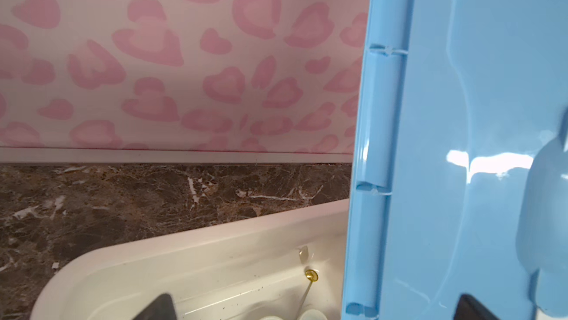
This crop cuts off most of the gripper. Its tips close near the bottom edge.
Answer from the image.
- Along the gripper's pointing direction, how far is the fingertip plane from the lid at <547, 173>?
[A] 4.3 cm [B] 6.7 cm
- [B]
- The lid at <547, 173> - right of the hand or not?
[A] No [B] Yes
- [B]
